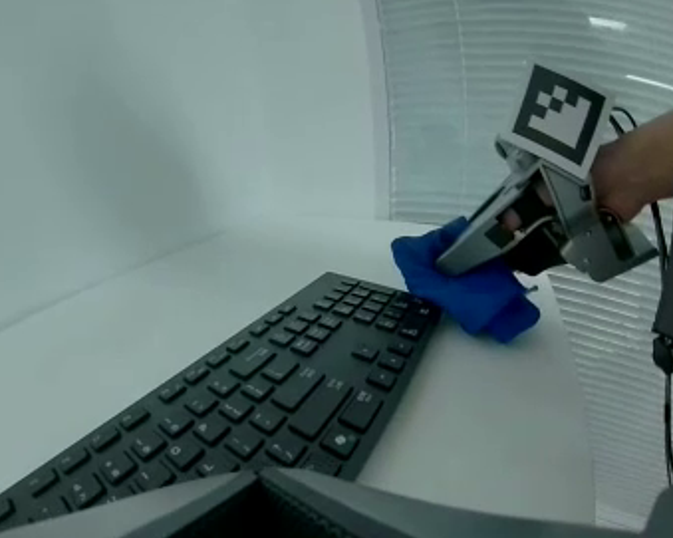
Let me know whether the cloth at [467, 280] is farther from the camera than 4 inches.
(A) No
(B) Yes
B

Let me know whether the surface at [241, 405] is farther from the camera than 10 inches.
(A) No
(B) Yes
A

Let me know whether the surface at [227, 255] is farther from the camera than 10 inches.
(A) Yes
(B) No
A

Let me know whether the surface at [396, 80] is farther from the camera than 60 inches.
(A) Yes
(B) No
B

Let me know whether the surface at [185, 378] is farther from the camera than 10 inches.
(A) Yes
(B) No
B

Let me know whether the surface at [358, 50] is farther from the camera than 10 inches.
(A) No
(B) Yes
B

